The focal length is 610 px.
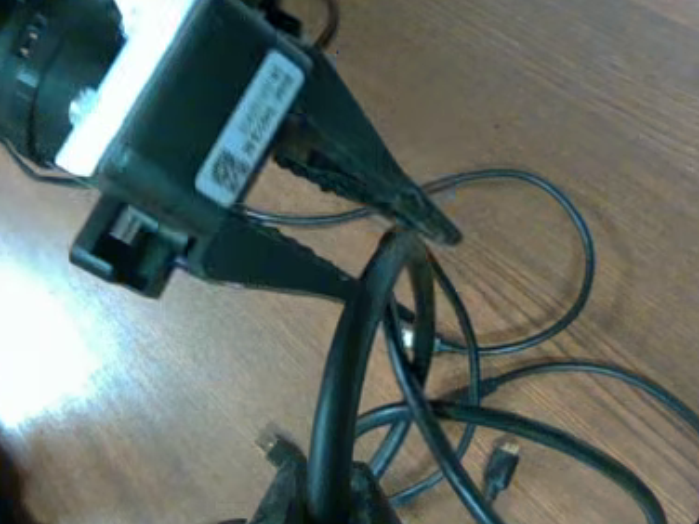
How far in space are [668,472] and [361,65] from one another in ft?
1.228

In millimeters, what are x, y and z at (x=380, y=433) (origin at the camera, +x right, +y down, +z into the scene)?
(19, 109, 380)

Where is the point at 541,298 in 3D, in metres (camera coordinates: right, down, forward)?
(0.126, 0.024, 0.399)

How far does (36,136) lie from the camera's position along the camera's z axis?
177 mm

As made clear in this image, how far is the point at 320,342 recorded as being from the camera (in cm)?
41.5

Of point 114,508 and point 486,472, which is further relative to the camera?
point 114,508

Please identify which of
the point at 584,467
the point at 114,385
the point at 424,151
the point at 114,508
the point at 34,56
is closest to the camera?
the point at 34,56

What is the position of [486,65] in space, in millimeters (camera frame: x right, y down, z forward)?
(110, -157, 489)

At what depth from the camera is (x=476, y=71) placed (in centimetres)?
48.9

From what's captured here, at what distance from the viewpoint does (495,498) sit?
1.159 ft

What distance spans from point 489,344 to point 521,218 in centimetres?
9.5

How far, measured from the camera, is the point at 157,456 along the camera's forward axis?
403 millimetres

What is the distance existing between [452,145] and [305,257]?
0.306 meters

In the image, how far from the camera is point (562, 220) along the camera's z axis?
420mm

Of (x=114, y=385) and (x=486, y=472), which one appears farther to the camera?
(x=114, y=385)

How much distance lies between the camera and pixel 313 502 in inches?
3.10

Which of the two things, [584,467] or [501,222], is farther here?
[501,222]

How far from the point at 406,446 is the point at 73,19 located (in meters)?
0.299

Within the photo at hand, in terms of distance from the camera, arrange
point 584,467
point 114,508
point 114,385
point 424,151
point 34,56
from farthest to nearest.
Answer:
point 424,151, point 114,385, point 114,508, point 584,467, point 34,56

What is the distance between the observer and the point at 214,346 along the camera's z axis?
429 millimetres

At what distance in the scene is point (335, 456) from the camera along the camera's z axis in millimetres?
84

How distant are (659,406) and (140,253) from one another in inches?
12.47

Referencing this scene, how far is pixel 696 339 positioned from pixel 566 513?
0.435ft
